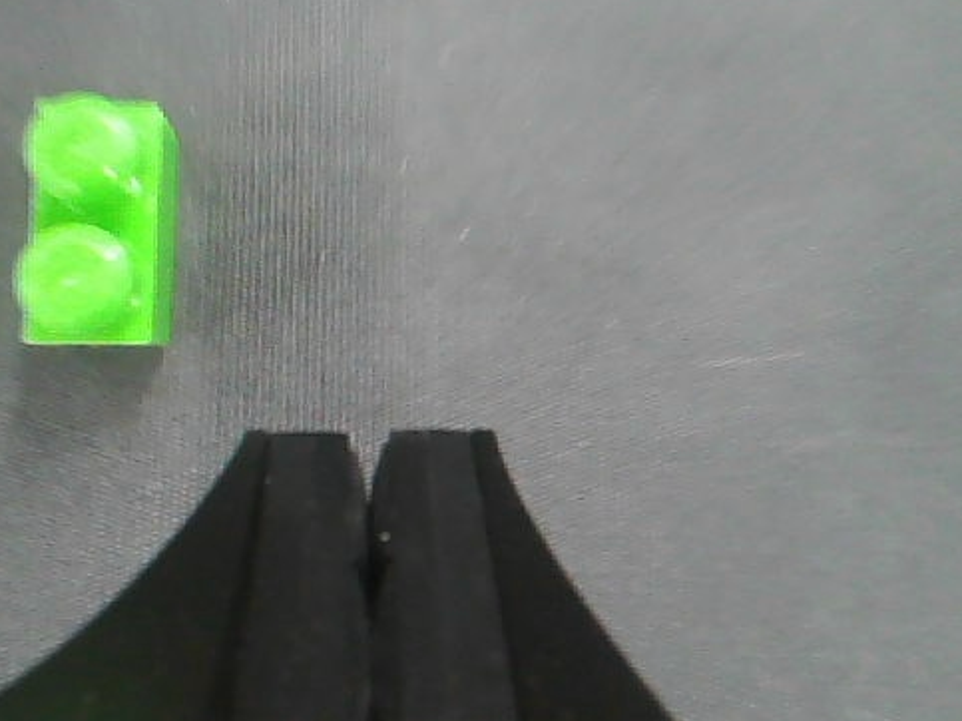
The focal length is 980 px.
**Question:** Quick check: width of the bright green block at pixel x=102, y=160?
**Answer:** ~38mm

